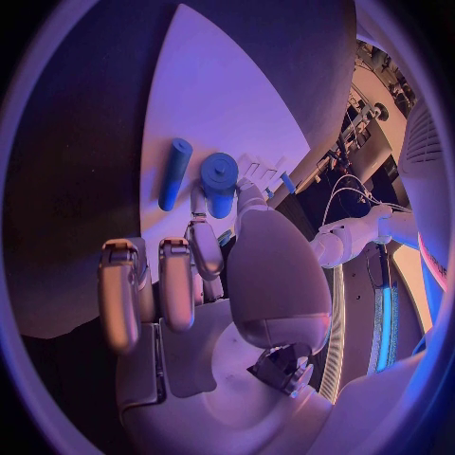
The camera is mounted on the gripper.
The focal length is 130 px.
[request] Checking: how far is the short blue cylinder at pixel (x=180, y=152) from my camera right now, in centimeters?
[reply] 7.2 centimeters
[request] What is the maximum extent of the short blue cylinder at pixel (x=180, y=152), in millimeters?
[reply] 49 millimeters
